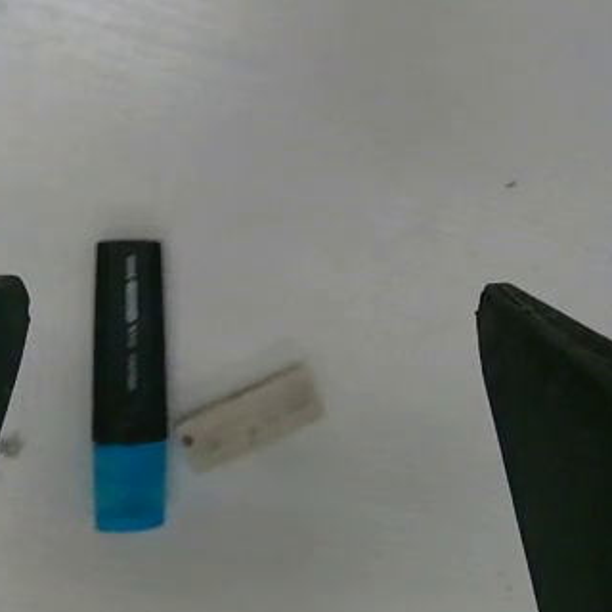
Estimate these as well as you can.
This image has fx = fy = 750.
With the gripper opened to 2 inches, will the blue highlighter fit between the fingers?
Yes.
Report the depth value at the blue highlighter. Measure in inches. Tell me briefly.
10.5 inches, roughly.
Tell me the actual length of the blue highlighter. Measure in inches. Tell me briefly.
Somewhere around 4.0 inches.
